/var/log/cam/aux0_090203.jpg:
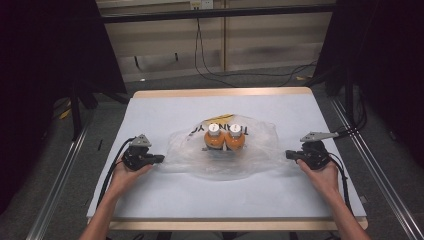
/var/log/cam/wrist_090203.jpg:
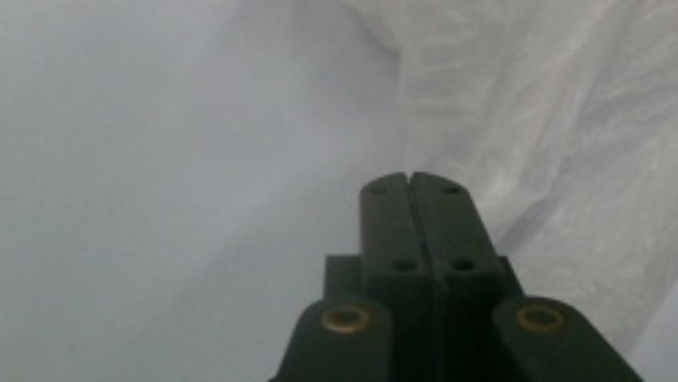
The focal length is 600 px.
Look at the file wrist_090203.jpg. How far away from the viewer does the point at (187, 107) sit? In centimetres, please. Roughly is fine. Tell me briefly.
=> I'd estimate 14 cm.
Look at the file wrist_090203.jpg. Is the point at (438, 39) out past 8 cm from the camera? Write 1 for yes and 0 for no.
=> 1
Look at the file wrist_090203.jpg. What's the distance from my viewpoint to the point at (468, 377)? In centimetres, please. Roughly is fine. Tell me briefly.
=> Approximately 8 cm.
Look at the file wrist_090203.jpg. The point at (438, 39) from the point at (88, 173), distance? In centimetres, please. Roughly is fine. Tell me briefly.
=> 9 cm
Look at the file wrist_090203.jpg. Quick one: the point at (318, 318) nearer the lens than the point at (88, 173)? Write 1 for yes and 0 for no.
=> 1
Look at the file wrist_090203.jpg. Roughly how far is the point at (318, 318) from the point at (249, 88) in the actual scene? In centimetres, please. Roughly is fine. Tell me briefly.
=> About 8 cm.
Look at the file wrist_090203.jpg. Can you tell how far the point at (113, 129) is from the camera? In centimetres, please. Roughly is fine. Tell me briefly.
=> 14 cm from the camera.
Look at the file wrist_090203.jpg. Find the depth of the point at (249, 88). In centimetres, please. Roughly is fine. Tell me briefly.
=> Depth: 14 cm.
